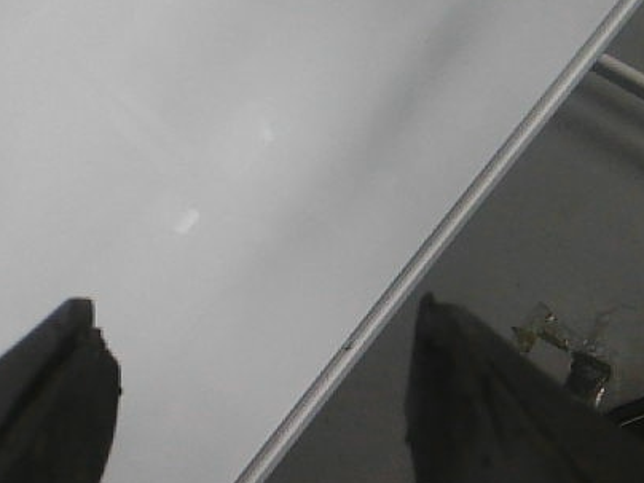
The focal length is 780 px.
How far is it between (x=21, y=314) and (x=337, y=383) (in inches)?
7.43

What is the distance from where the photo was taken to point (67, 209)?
1.069 feet

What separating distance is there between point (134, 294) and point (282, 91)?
0.118 metres

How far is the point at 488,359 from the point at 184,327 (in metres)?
0.288

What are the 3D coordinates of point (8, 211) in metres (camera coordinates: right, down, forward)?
(-0.126, -0.012, 0.310)

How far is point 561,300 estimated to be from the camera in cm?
110.1

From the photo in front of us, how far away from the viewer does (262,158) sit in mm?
376

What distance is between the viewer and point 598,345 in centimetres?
108.0

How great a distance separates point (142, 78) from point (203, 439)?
18.8cm

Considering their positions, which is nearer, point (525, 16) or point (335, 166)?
point (335, 166)

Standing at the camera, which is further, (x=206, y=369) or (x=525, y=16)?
(x=525, y=16)

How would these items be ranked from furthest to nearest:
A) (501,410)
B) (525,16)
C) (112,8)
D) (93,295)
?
(525,16)
(93,295)
(112,8)
(501,410)

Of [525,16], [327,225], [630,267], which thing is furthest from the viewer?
[630,267]

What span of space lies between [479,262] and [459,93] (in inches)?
27.61

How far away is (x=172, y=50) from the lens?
0.329 metres

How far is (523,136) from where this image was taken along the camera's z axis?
0.488 m

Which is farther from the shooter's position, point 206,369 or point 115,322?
point 206,369

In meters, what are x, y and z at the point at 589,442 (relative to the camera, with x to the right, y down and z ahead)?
(0.028, 0.021, 0.089)

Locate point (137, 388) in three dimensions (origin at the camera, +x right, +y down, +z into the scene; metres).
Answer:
(-0.087, 0.069, 0.374)

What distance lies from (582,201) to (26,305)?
0.959 m

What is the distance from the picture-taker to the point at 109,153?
0.329m

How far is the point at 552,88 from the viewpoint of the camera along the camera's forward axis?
495mm

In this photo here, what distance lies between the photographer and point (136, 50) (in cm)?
31.9
